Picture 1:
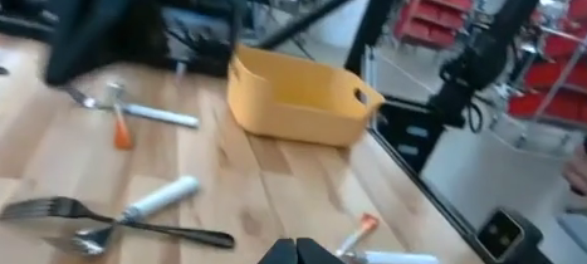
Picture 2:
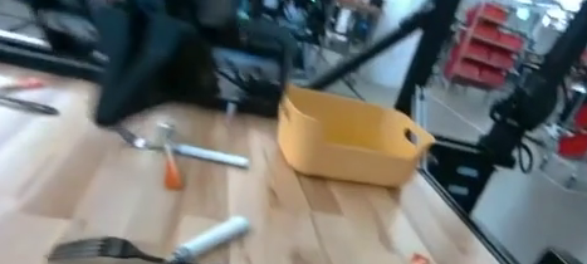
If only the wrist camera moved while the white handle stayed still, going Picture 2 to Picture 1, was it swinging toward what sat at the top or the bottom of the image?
the bottom

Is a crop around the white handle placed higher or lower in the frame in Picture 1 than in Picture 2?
higher

